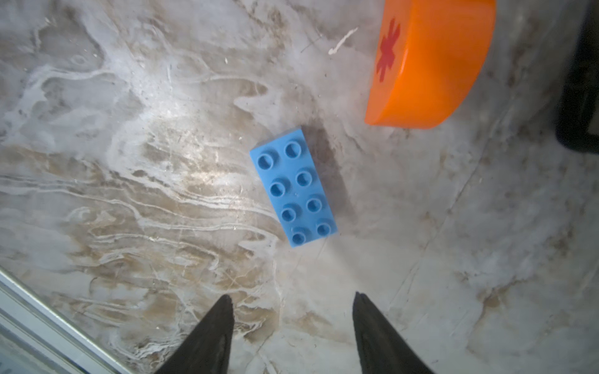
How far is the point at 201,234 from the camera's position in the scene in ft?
0.517

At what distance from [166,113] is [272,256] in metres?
0.116

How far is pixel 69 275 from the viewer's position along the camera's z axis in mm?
176

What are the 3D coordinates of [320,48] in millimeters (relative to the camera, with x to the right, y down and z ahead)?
(14, -70, 115)

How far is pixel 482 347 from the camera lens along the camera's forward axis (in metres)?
0.188

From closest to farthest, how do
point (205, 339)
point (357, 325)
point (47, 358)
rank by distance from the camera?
point (205, 339)
point (357, 325)
point (47, 358)

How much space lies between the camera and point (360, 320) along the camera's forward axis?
0.285 ft

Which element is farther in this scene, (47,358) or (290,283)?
(47,358)

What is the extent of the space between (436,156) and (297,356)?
0.661 feet

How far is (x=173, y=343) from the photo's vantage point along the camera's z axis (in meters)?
0.200

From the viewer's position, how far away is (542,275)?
160 millimetres

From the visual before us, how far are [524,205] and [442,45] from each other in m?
0.131

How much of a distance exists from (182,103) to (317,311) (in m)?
0.178

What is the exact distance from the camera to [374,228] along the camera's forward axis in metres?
0.151

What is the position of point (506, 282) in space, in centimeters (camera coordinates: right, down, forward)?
(16.4, 7.0, 16.3)

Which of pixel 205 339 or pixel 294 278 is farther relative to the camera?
pixel 294 278

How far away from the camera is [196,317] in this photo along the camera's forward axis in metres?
0.187

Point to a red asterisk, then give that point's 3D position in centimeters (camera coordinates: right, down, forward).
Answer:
[387, 50], at (4.4, -6.0, 9.9)
